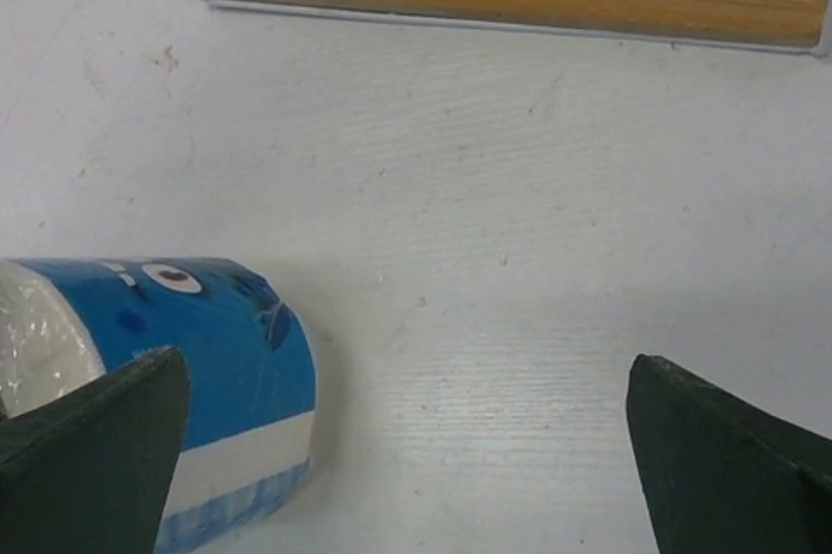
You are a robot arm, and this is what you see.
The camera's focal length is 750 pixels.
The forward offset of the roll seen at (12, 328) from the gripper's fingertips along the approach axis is 4cm.
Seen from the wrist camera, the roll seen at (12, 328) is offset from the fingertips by 11cm left.
